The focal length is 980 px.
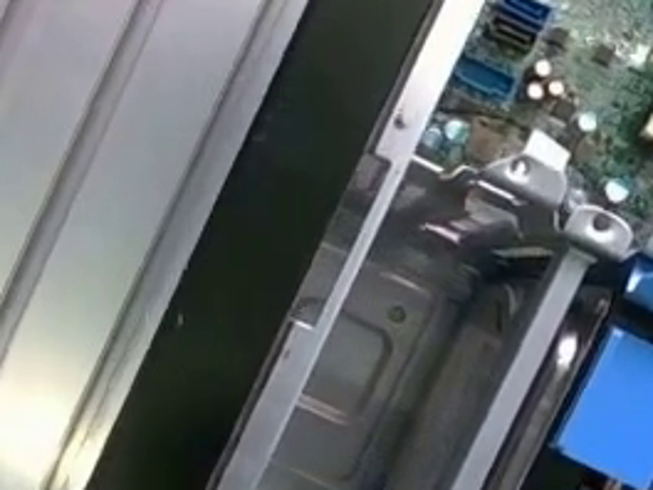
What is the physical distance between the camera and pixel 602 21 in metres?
0.324

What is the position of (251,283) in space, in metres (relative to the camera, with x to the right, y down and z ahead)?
(-0.013, 0.007, 0.167)

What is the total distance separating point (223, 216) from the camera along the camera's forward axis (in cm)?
16.7

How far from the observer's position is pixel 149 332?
345 mm

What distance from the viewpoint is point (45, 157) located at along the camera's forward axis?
34.4 cm

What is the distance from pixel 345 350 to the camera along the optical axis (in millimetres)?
337

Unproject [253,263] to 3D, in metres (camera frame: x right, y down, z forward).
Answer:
(-0.012, 0.003, 0.167)

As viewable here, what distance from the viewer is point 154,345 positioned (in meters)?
0.167

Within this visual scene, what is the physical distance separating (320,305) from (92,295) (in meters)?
0.189

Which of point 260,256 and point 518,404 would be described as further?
point 518,404

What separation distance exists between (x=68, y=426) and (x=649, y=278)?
232 millimetres

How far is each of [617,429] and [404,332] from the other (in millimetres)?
157

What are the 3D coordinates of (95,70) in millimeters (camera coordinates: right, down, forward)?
(-80, -60, 344)

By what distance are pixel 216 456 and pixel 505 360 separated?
0.063 m

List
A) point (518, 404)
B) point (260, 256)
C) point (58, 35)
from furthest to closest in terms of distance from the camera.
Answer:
point (58, 35) → point (518, 404) → point (260, 256)

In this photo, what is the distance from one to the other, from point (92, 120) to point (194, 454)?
203 mm

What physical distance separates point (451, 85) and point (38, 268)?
155 millimetres

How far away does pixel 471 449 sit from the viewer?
187mm

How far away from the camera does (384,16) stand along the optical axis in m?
0.167

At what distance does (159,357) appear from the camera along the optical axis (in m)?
0.167

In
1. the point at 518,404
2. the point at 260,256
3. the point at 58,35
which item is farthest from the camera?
the point at 58,35

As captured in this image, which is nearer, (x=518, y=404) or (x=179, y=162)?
(x=518, y=404)
